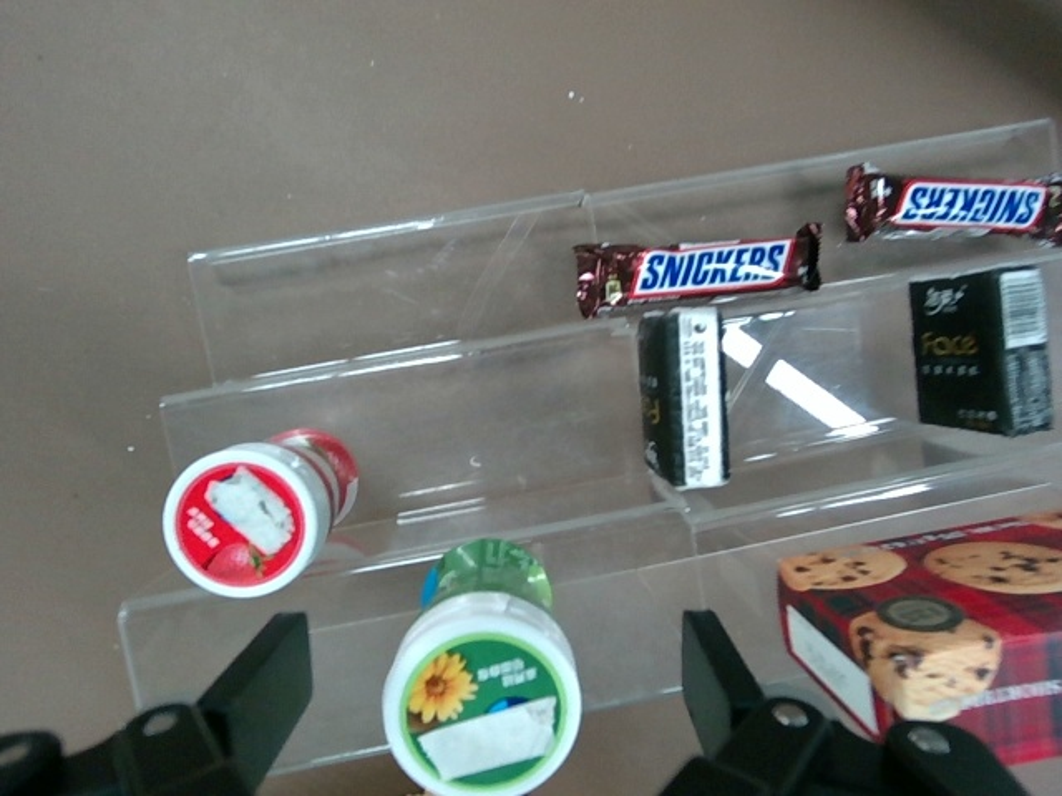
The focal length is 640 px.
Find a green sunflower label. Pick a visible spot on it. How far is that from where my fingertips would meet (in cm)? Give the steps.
Where the fingertips would meet: at (498, 618), depth ≈ 15.5 cm
Green sunflower label: at (483, 698), depth ≈ 17.3 cm
Forward = object depth − fingertip depth = 17.3 − 15.5 = 1.8 cm
Right of the fingertips ≈ -0.5 cm
Down from the fingertips ≈ 2.8 cm
Straight-line distance = √(forward² + right² + down²) = √(1.8² + (-0.5)² + 2.8²) = 3.4 cm
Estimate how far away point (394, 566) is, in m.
0.26
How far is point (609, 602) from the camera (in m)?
0.27
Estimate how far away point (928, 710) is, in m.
0.18
